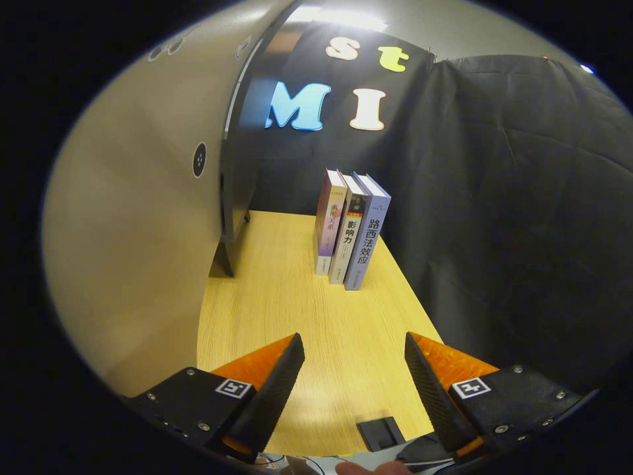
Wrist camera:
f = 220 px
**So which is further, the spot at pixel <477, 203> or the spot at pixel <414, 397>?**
The spot at pixel <477, 203>.

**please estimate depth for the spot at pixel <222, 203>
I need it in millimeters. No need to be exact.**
Around 343 mm.

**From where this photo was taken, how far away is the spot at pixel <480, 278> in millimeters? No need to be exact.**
Around 599 mm.

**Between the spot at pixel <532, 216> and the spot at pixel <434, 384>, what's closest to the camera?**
The spot at pixel <434, 384>.

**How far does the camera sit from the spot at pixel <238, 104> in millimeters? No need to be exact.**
Around 243 mm.

